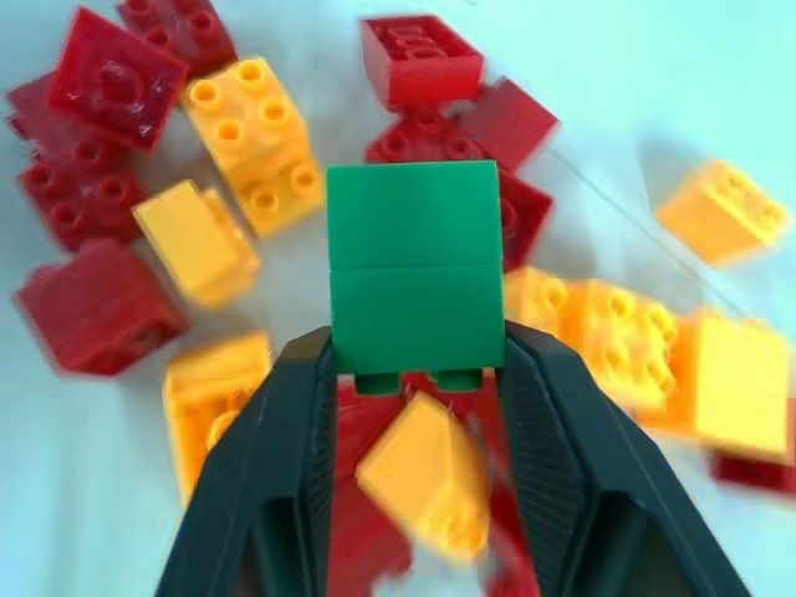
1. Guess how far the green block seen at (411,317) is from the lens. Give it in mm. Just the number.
91
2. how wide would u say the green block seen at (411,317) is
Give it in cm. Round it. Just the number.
2
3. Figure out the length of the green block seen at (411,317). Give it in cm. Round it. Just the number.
3
